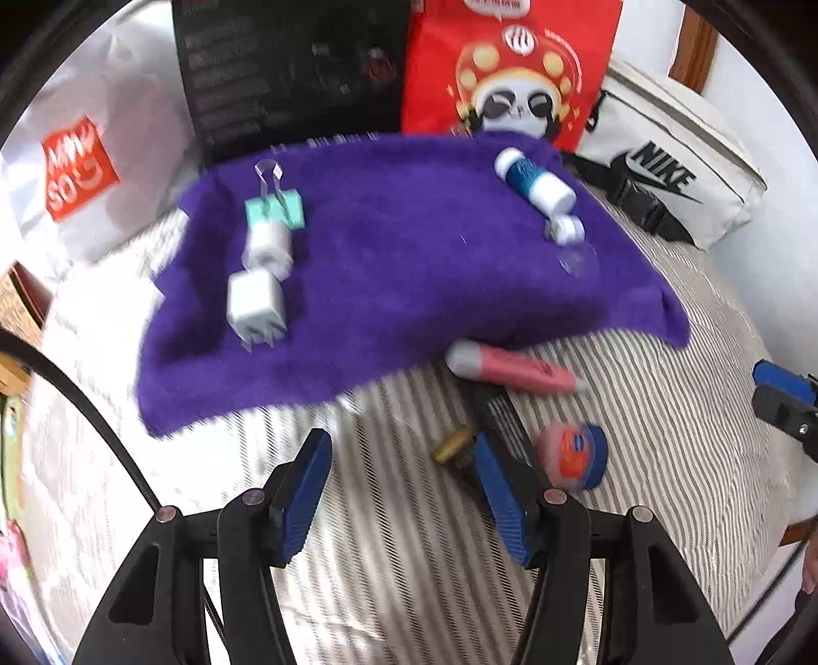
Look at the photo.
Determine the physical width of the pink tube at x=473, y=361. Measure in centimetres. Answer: ~1.8 cm
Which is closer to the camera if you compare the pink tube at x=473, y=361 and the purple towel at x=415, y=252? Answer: the pink tube
